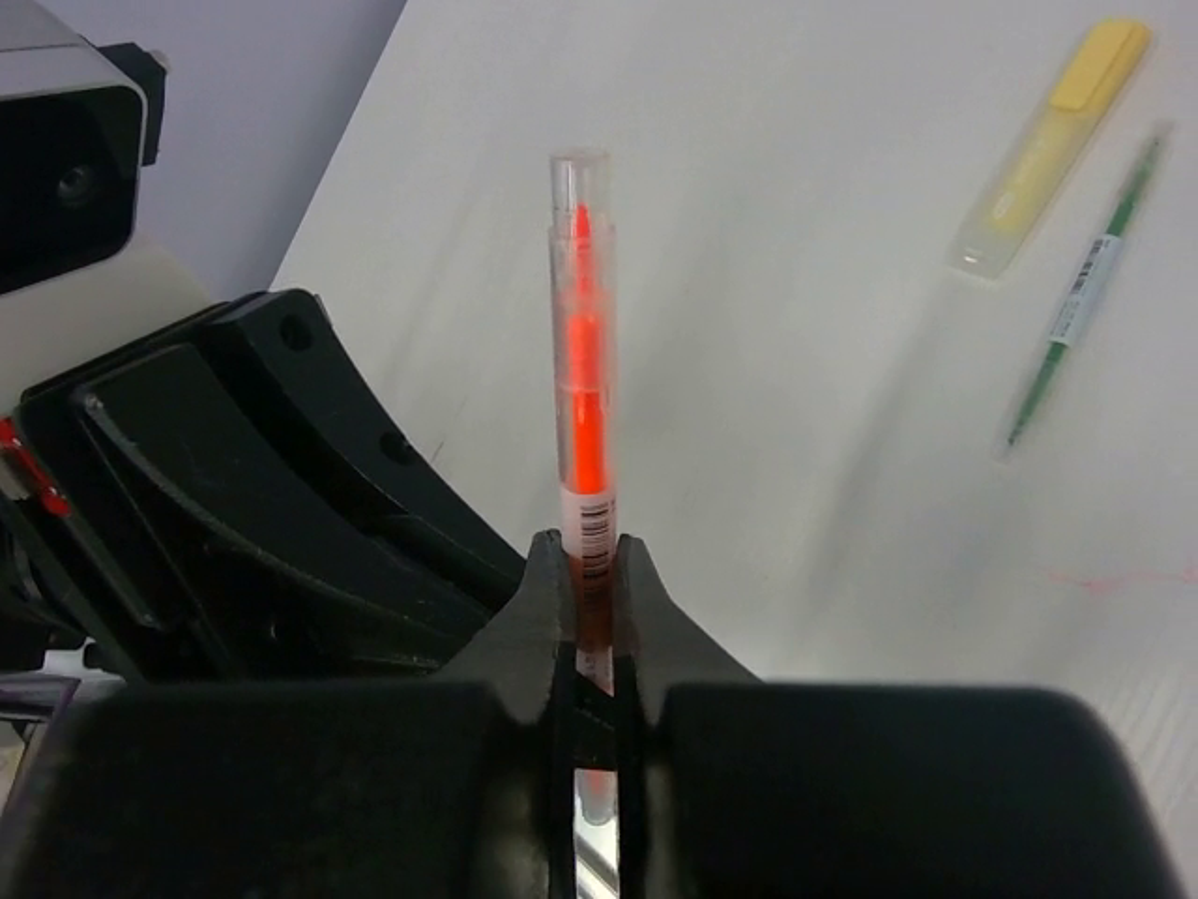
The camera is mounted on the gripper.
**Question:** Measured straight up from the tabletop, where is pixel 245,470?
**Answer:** 258 mm

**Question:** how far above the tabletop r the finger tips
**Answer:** 210 mm

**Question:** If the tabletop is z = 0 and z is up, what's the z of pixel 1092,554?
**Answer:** 0 mm

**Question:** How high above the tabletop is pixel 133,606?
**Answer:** 262 mm

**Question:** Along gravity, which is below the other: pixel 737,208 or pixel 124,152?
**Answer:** pixel 737,208

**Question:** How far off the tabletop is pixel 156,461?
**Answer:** 273 mm

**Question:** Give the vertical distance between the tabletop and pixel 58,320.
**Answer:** 282 mm

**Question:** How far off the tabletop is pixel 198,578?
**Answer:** 256 mm

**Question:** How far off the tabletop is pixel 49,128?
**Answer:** 298 mm

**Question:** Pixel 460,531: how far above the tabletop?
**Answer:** 218 mm

